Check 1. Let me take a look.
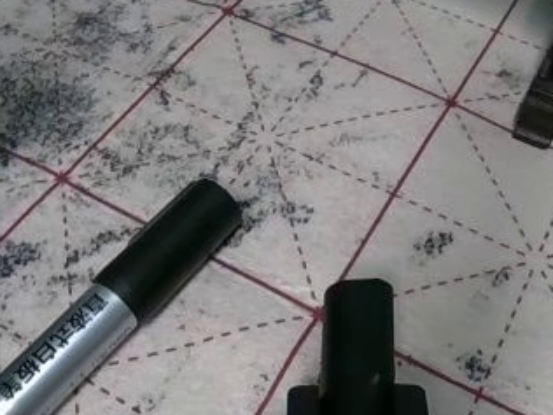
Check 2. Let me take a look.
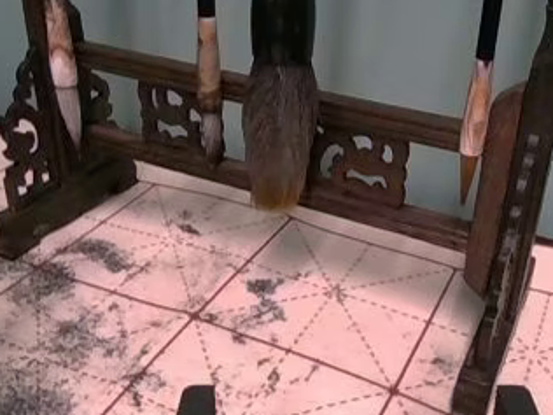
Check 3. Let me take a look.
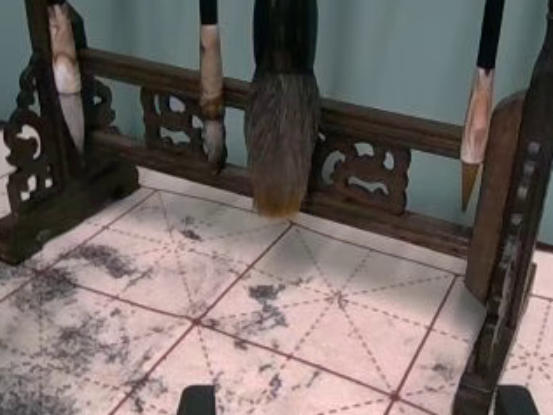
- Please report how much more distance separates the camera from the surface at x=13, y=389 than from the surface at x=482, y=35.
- Around 6 centimetres.
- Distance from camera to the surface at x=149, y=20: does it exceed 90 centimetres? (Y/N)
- N.
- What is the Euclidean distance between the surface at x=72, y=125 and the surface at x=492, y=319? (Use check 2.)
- Around 22 centimetres.
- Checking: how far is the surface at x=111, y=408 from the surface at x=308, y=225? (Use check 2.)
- Around 16 centimetres.
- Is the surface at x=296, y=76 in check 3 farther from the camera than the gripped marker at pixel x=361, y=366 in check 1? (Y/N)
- Y.
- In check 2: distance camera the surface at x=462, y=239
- Around 29 centimetres.
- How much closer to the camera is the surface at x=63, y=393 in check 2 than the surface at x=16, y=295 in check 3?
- 6 centimetres.
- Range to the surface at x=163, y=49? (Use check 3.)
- Around 46 centimetres.
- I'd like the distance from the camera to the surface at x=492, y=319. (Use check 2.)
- Around 27 centimetres.
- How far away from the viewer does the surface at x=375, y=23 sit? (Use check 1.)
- Around 28 centimetres.
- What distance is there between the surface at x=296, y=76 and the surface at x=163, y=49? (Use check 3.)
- Around 21 centimetres.
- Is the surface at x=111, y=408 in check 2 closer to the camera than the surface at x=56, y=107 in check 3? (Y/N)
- Y.
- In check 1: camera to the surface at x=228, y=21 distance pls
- Around 28 centimetres.
